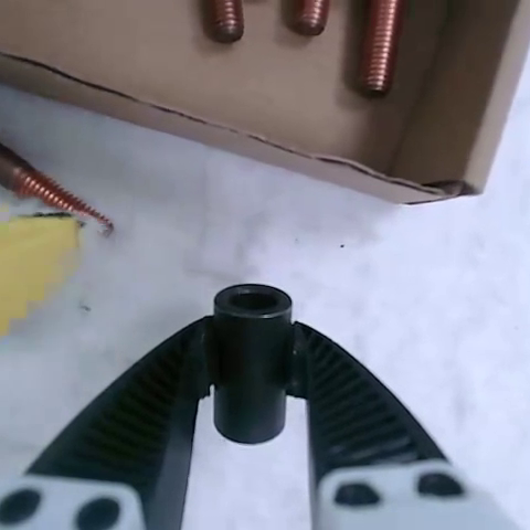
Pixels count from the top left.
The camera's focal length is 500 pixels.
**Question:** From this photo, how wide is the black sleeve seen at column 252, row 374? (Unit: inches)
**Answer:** 0.8 inches.

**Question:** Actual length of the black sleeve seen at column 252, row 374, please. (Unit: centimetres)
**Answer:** 4.0 centimetres.

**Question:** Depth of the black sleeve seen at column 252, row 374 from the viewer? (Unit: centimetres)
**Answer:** 12.1 centimetres.

